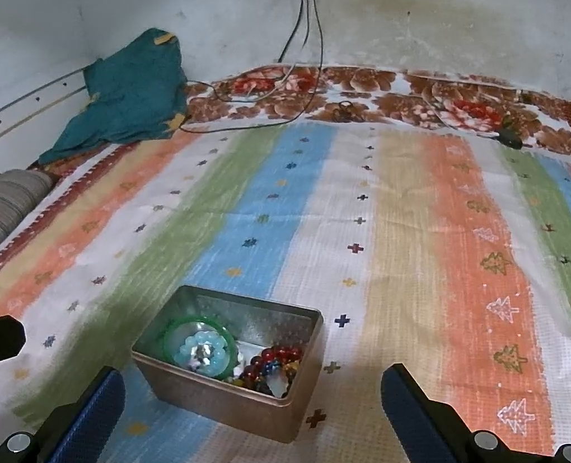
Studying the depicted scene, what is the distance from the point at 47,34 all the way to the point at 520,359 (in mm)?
1604

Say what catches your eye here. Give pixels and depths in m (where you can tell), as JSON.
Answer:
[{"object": "open metal tin", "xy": [215, 402], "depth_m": 0.236}, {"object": "green bangle", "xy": [170, 332]}]

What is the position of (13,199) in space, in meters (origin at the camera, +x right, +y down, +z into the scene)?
(-0.638, -0.102, 0.632)

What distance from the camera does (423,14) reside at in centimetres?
83.6

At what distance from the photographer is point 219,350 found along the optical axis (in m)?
0.32

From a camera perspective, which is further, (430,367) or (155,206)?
(155,206)

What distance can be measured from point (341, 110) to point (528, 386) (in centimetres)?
78.1

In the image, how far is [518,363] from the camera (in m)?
0.27

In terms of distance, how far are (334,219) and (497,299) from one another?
246 millimetres

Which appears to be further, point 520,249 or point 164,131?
point 164,131

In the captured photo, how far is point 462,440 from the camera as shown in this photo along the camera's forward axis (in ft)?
0.22

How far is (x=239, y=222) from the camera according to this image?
51.0cm

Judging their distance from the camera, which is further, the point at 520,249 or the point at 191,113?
the point at 191,113

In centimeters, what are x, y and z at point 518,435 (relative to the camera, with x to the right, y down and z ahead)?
(21.1, 16.7, 21.1)

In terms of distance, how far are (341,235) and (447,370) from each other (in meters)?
0.23

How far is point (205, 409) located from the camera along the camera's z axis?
25.1 cm

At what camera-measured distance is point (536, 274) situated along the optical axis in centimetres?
36.7

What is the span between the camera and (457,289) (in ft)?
1.18
